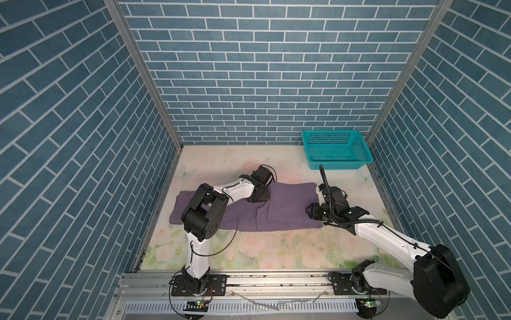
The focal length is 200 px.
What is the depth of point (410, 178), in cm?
89.5
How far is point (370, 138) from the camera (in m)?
1.203
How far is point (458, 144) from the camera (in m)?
0.673
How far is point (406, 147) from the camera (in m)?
0.919
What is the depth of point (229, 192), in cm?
58.3
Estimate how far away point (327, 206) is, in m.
0.697
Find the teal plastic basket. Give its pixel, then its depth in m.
(342, 149), 1.225 m
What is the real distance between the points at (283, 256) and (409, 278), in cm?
44.7
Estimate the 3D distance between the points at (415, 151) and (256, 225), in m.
0.776
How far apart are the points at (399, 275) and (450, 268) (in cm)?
13.4
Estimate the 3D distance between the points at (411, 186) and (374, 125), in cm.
41.1
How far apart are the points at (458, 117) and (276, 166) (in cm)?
77.4
